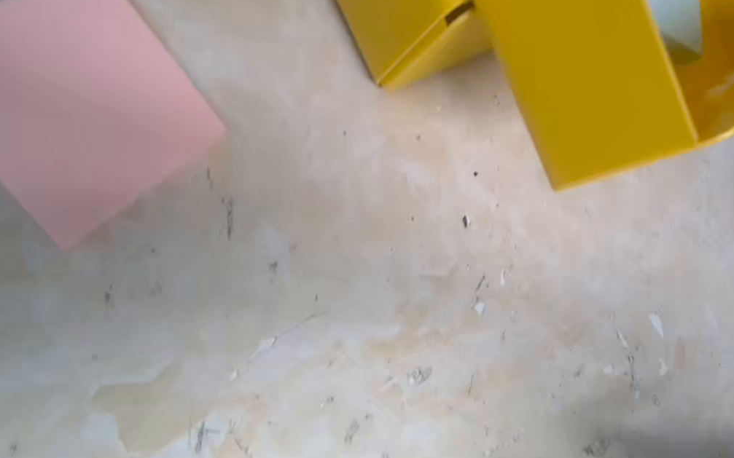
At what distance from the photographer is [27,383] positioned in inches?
6.99

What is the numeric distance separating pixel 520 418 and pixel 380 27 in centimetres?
20.9

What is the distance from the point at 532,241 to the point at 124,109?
8.96 inches

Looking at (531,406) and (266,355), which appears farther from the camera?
(531,406)

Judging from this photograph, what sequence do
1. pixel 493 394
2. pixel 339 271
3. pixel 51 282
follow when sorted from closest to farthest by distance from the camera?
1. pixel 51 282
2. pixel 339 271
3. pixel 493 394

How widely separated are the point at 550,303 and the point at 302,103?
18.4 centimetres

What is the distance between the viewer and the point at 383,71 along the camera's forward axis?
0.251 m

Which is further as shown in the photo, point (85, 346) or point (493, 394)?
point (493, 394)

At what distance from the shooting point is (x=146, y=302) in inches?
7.83

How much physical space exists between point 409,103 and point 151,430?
195 mm

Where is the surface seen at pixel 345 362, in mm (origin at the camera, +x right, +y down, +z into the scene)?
(-10, 59, 229)

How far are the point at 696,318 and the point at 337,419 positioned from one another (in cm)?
30.5

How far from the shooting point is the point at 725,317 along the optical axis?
382mm

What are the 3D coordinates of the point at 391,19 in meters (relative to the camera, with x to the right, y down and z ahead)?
(0.012, -0.090, 0.228)

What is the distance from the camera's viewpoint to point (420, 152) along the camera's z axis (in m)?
0.274

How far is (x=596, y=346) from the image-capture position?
1.005 feet

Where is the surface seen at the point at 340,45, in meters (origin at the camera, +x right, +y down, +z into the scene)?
(-0.013, -0.091, 0.264)

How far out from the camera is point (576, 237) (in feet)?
1.046

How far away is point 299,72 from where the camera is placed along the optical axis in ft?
0.822

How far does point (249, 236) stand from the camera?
0.730 ft

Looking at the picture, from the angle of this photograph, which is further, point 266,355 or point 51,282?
point 266,355

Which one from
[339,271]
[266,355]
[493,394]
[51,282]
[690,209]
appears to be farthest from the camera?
[690,209]

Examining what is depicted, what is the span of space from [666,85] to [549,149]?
0.160 feet
